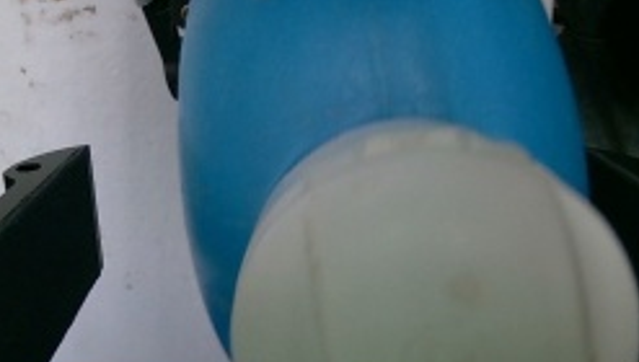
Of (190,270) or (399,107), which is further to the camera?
(190,270)

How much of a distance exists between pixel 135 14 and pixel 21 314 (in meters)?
0.22

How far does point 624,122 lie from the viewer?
40.2 cm

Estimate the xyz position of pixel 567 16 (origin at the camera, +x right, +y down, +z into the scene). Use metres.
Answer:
(0.172, -0.115, 0.399)

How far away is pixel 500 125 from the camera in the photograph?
7.2 cm

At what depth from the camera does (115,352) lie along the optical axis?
31.6 cm

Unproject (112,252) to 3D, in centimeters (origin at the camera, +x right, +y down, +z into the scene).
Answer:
(-11.4, 3.9, 30.2)

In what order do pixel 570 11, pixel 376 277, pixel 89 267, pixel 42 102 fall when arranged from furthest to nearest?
pixel 570 11 → pixel 42 102 → pixel 89 267 → pixel 376 277

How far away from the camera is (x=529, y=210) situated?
5.7 centimetres

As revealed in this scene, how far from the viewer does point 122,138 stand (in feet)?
0.94

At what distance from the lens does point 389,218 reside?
5.6cm

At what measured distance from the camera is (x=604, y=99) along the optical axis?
15.96 inches

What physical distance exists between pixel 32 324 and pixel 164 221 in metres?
0.22

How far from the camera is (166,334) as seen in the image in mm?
314

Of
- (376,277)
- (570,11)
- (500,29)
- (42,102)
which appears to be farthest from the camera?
(570,11)

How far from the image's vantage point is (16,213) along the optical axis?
0.08 meters

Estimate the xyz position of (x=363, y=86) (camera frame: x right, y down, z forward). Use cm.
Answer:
(0.5, -1.2, 7.0)

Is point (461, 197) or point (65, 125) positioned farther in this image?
point (65, 125)

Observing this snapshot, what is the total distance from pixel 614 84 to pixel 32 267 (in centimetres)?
40.8

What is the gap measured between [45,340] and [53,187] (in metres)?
0.02

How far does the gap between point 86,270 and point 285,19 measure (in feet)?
0.20

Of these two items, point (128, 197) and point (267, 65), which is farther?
point (128, 197)

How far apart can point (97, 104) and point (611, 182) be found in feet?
0.82
